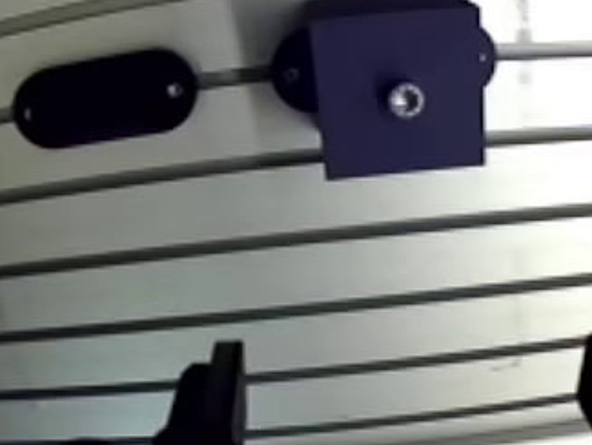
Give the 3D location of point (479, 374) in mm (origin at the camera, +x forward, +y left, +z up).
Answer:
(457, -126, -102)

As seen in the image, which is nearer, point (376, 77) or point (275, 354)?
point (376, 77)

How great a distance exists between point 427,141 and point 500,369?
8.42 inches

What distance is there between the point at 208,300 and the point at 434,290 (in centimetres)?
14.0

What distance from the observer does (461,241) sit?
413 mm

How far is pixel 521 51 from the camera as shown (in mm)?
365

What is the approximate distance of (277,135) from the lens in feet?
1.26

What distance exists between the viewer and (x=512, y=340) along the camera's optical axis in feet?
1.46

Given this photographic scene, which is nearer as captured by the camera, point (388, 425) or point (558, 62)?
point (558, 62)

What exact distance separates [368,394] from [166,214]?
184mm

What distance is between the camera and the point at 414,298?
1.423 feet

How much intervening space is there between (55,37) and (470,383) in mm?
344

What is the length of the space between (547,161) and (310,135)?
139mm

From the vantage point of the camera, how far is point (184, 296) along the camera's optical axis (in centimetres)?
42.8

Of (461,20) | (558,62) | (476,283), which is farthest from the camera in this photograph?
(476,283)

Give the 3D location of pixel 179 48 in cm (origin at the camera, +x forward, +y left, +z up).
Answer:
(36.1, 6.2, 9.3)

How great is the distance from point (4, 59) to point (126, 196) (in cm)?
10.7

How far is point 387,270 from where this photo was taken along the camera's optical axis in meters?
0.42

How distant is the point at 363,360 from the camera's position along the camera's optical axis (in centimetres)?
45.0

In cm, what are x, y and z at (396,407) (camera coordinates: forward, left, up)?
(46.8, -6.9, -12.7)

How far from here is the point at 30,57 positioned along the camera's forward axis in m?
0.36

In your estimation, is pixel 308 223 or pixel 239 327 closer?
pixel 308 223

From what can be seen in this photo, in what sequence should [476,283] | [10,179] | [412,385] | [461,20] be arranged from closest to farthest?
[461,20], [10,179], [476,283], [412,385]
